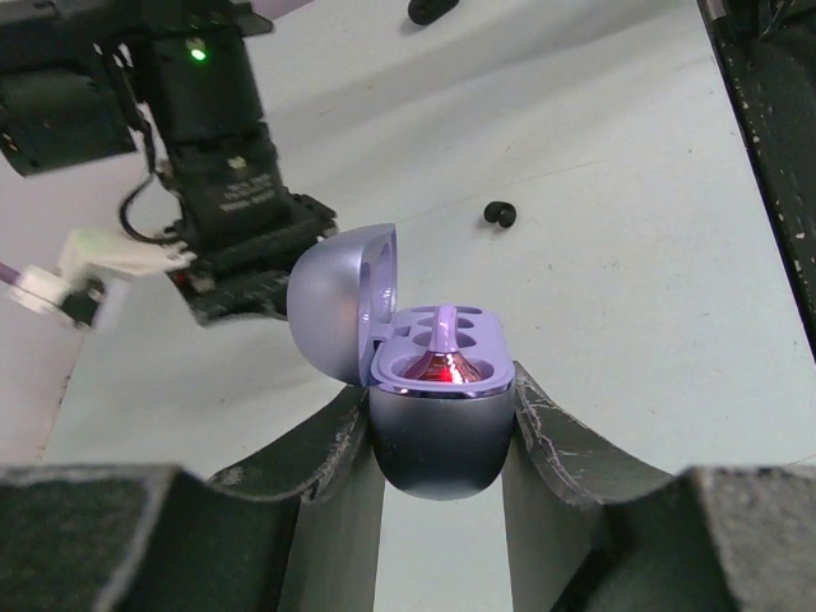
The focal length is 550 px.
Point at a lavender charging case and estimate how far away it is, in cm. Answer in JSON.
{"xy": [440, 421], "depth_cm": 9.5}
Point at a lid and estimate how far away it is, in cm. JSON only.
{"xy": [343, 279], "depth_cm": 9.8}
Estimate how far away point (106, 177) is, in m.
0.726
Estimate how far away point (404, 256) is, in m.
0.475
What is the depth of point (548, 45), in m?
0.515
